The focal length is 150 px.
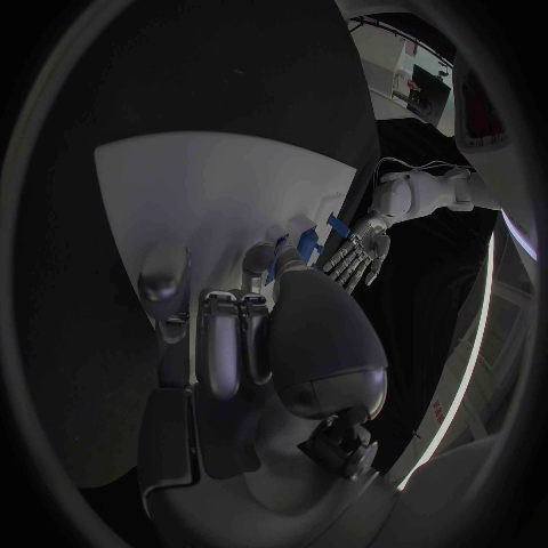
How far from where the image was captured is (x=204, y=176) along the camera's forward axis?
0.066 metres

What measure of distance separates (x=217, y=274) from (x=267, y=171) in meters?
0.071

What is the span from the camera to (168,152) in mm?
46

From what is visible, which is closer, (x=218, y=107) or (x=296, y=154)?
(x=218, y=107)

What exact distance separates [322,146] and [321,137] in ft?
0.036

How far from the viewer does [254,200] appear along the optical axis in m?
0.102

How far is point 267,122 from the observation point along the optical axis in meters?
0.073

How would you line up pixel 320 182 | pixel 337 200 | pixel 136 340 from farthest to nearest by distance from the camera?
pixel 337 200 > pixel 320 182 > pixel 136 340

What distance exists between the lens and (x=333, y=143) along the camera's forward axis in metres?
0.142

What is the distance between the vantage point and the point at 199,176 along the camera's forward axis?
0.063 meters

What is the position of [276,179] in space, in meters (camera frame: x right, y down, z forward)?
(0.005, -0.057, 0.108)

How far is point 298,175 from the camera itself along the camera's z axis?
12.6 cm

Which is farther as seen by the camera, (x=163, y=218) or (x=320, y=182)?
(x=320, y=182)

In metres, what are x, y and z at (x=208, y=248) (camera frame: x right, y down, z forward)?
(-0.040, -0.013, 0.094)

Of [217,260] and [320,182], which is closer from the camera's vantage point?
[217,260]

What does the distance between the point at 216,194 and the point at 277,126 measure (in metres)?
0.052

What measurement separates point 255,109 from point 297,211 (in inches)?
4.18

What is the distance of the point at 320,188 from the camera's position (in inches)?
6.90

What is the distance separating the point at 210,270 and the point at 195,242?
1.02 inches

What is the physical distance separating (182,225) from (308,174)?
4.83 inches

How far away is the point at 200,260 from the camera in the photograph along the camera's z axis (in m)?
0.094

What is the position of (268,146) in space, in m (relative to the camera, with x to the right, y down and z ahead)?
(-0.001, -0.064, 0.084)

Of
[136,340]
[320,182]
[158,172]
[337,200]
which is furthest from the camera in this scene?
[337,200]
